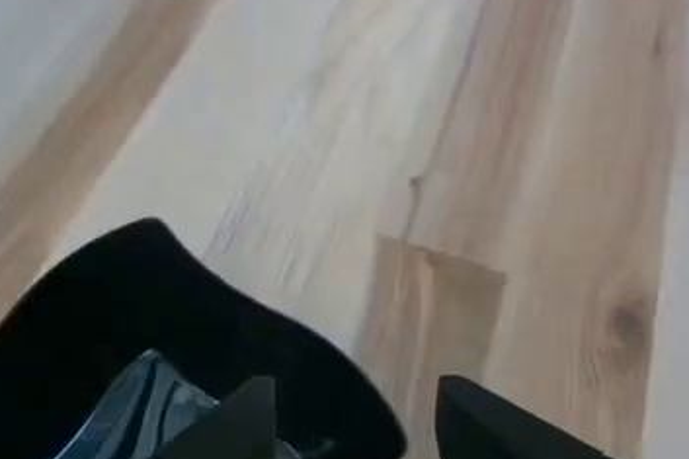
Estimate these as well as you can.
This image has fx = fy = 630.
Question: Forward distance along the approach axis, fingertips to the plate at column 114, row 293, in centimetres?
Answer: Approximately 6.7 cm.

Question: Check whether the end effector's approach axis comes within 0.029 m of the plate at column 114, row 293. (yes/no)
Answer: No.

